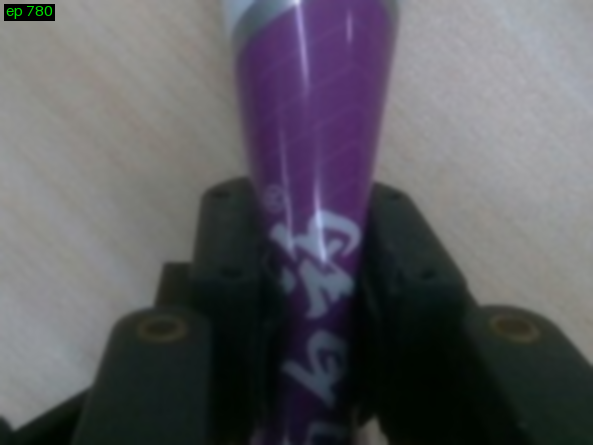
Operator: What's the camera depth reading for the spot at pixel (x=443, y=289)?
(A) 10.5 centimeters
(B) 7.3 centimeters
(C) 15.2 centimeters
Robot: (B) 7.3 centimeters
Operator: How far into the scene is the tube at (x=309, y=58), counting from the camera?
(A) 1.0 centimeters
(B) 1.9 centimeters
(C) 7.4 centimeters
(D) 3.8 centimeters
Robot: (C) 7.4 centimeters
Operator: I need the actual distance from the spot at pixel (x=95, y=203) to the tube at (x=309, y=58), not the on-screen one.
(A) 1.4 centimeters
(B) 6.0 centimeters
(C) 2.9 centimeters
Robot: (B) 6.0 centimeters
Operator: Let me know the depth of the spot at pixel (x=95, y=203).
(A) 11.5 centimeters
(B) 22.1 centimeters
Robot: (A) 11.5 centimeters
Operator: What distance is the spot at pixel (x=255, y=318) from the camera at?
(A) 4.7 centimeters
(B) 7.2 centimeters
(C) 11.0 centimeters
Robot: (B) 7.2 centimeters
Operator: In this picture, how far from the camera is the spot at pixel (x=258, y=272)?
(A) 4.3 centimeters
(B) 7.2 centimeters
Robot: (B) 7.2 centimeters
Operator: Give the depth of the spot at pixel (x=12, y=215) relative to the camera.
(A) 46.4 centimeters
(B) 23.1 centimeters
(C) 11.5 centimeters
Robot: (C) 11.5 centimeters
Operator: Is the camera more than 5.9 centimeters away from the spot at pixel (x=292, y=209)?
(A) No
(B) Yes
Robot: (B) Yes
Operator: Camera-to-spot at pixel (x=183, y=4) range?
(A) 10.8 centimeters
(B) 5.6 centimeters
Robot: (A) 10.8 centimeters
